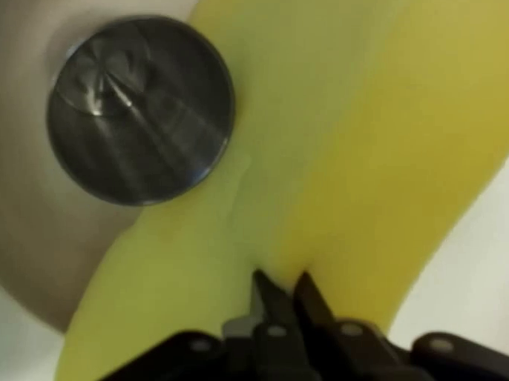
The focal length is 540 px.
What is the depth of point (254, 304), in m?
0.152
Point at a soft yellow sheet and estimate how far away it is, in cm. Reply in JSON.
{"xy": [390, 69], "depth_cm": 14.8}
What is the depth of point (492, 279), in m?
0.396
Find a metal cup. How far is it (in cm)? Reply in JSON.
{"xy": [140, 106], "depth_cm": 17.6}
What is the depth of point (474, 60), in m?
0.150
